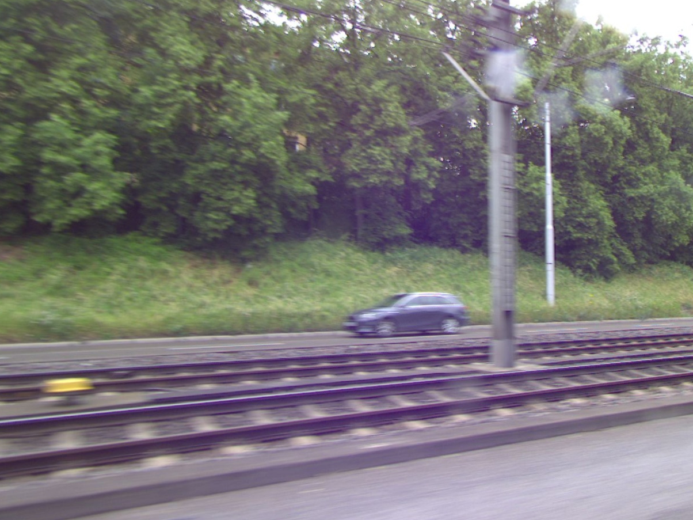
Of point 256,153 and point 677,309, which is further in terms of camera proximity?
point 677,309

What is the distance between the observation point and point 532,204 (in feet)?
95.5

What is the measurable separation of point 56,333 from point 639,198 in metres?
32.7

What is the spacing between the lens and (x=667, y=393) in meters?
6.74

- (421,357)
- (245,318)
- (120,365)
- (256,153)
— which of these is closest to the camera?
(120,365)

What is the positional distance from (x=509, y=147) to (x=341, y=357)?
5.21 m

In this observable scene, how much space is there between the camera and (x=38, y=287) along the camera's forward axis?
61.0 feet

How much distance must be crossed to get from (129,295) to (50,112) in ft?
19.7

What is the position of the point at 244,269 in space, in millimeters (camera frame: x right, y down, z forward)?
(-3883, 373, 22667)

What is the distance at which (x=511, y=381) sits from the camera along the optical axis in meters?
8.96

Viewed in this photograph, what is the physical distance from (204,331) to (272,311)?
2.44 metres

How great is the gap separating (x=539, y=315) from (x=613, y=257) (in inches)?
443

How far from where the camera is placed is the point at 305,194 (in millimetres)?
26385

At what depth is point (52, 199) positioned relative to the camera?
64.5 ft

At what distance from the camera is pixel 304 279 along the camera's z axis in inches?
925

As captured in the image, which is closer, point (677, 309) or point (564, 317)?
point (564, 317)

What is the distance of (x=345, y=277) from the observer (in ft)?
80.2

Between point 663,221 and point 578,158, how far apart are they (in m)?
7.59

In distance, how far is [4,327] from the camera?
1680 centimetres

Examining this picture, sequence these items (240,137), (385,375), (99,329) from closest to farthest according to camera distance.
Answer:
(385,375)
(99,329)
(240,137)

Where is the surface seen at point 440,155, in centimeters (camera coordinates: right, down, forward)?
(514, -552, 3074)

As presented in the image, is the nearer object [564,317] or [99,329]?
[99,329]

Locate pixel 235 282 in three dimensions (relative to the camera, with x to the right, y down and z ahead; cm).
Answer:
(-411, 83, 2209)
